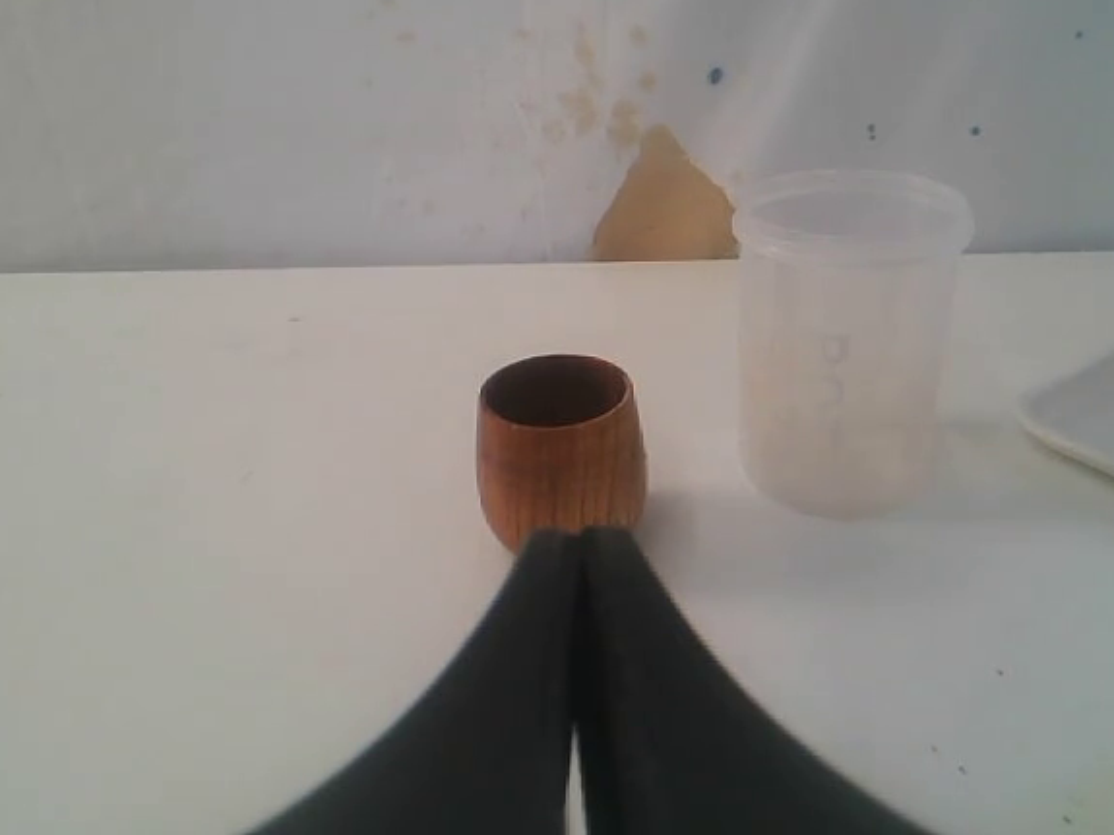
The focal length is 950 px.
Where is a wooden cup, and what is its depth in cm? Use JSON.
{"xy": [560, 450], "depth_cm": 36.8}
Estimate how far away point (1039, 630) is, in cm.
37.3
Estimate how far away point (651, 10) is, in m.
0.691
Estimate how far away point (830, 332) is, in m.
0.391
